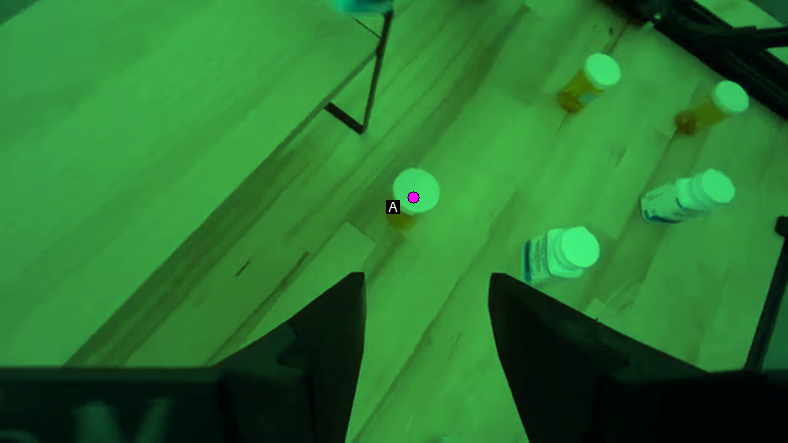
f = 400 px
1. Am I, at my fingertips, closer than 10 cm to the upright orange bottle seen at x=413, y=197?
No
